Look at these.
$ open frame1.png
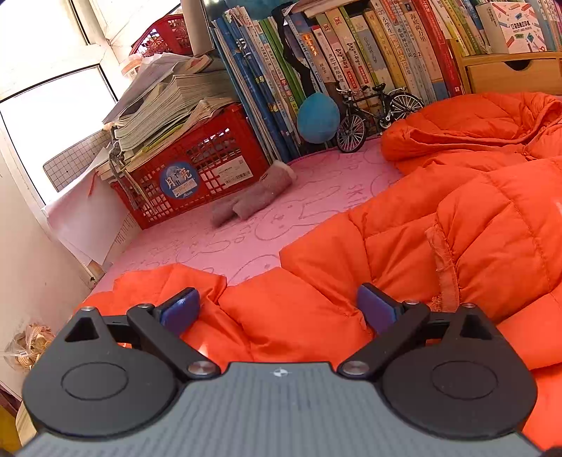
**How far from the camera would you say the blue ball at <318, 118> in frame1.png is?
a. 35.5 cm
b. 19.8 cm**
a

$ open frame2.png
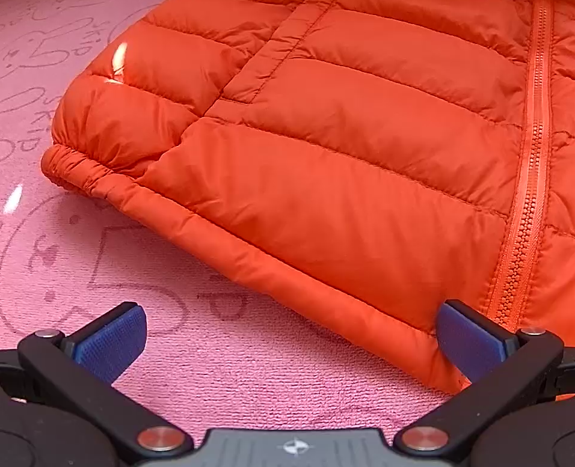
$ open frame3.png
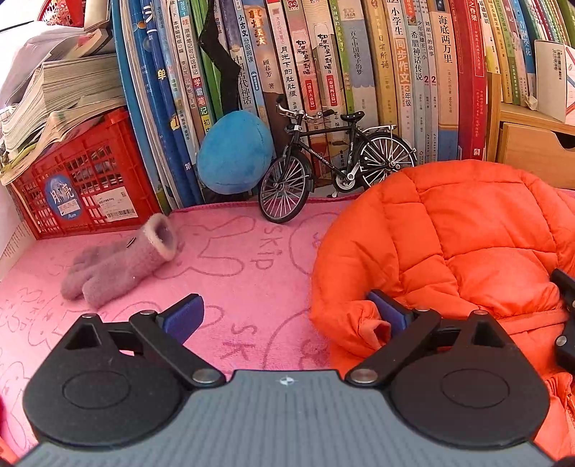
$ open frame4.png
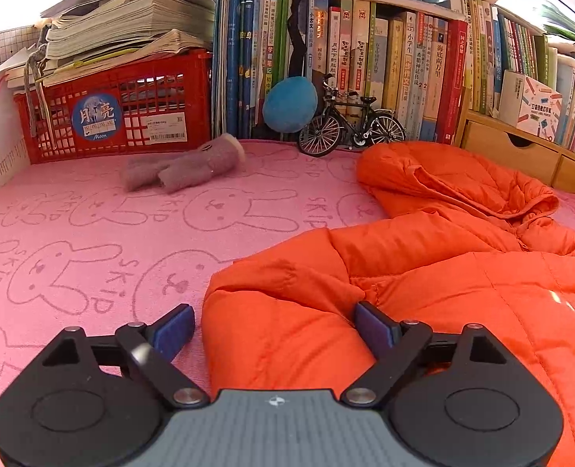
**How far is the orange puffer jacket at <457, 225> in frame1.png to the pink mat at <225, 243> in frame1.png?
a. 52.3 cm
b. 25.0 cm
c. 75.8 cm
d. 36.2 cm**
b

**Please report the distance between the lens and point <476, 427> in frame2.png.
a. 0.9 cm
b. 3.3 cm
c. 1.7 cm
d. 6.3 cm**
d

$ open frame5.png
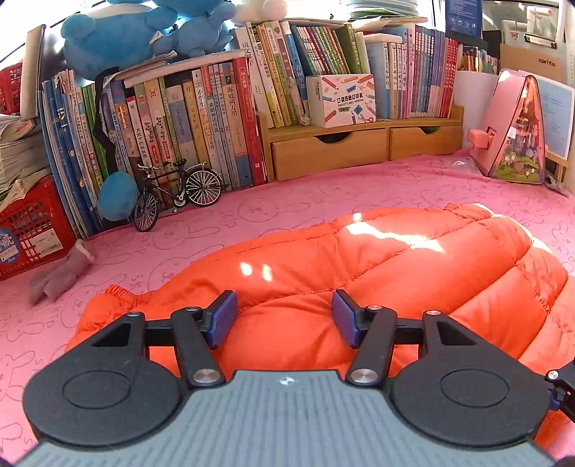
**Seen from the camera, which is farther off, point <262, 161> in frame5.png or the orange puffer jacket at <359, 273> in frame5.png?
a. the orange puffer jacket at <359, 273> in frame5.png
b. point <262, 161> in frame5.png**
b

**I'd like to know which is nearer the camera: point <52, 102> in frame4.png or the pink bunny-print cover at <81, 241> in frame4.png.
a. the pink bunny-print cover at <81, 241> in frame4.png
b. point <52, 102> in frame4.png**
a

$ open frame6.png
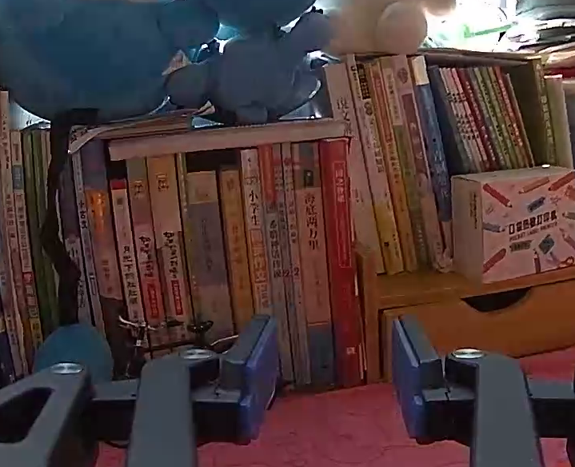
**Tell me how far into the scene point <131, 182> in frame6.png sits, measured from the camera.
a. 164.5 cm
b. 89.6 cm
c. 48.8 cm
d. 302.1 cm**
c

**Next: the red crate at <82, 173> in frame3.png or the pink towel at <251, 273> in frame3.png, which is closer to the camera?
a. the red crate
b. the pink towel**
b

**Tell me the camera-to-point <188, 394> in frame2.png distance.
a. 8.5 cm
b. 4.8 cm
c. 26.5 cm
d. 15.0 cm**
d

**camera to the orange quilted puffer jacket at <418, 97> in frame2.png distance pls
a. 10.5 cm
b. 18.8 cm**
b

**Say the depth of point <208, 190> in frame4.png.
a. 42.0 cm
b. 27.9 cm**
b

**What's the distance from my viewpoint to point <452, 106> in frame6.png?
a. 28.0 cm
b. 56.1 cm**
b

